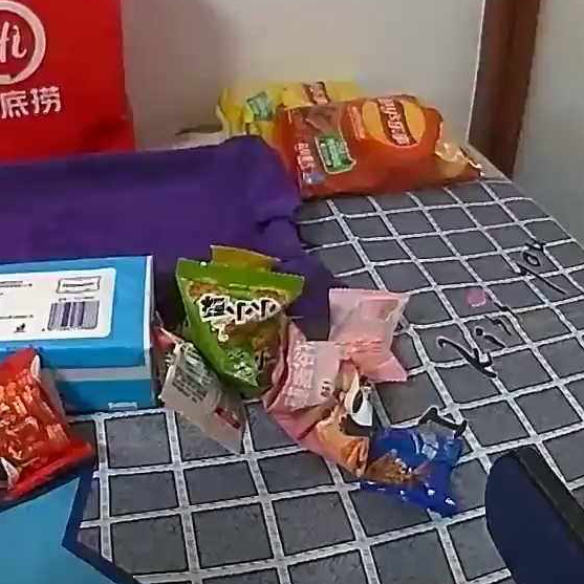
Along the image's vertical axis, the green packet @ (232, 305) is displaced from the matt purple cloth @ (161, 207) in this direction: down.
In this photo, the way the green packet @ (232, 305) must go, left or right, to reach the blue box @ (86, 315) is left.
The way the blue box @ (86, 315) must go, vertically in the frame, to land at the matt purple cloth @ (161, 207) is up.
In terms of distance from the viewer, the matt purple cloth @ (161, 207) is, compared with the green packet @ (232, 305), farther.
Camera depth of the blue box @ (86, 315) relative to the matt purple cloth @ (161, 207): closer.
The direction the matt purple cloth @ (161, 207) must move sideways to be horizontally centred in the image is right.
